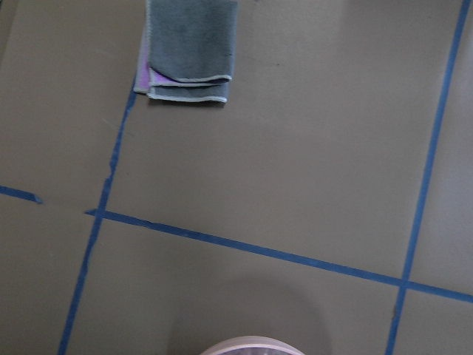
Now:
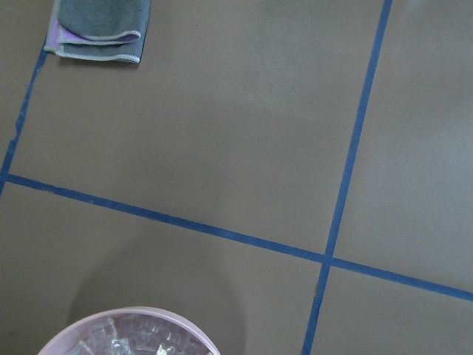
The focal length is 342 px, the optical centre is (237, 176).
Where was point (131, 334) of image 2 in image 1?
out of view
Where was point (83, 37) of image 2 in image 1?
[173, 79]
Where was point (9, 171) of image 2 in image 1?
[106, 208]
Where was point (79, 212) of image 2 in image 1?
[175, 245]
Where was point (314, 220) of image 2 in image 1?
[391, 247]
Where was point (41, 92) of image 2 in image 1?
[133, 132]
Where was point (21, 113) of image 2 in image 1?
[115, 153]
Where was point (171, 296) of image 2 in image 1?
[263, 321]
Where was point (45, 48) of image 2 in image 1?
[135, 89]
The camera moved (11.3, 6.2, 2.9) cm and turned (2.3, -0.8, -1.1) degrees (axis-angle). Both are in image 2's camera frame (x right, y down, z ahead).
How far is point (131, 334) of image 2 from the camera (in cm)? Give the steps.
In image 1: out of view, so can't triangulate
Depth ~ 35.1 cm
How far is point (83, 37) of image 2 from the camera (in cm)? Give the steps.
In image 1: (173, 79)
Lens distortion: small
With the camera's turn undone = (173, 79) rotated by (-2.3, 0.8, 1.1) degrees = (180, 93)
Disparity in x = 180 - 83 = 97 px
Pixels from centre = 180 - 237 = -57 px
Depth = (focal length * move right - pixels from centre * move ahead) / disparity = (342 * 11.3 - (-57) * 2.9) / 97 = (3864.6 - (-165.3)) / 97 = 4029.9 / 97 = 41.5 cm
